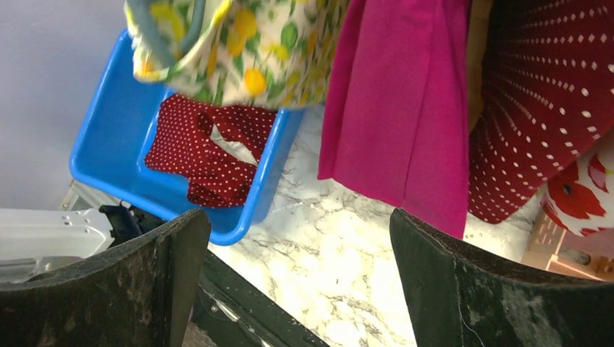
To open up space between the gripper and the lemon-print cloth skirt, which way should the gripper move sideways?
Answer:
Right.
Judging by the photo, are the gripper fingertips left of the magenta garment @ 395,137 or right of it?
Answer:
Left.
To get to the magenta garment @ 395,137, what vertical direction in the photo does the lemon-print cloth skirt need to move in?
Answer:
Down.
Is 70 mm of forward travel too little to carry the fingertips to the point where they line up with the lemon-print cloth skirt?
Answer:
Yes.
